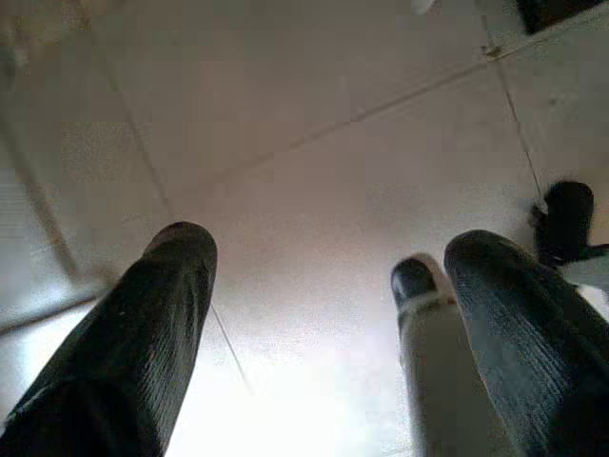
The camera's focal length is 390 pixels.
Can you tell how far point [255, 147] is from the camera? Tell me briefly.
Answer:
From the viewpoint of this photo, point [255, 147] is 65.3cm away.
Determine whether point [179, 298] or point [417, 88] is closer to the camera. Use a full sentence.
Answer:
Out of point [179, 298] and point [417, 88], closest to the camera is point [179, 298].
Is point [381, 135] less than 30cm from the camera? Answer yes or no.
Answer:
No.
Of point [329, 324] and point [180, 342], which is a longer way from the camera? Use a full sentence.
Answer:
In terms of distance to the camera, between point [329, 324] and point [180, 342] the larger belongs to point [329, 324].
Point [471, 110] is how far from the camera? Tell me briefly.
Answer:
The z-distance from the camera to point [471, 110] is 60.8cm.
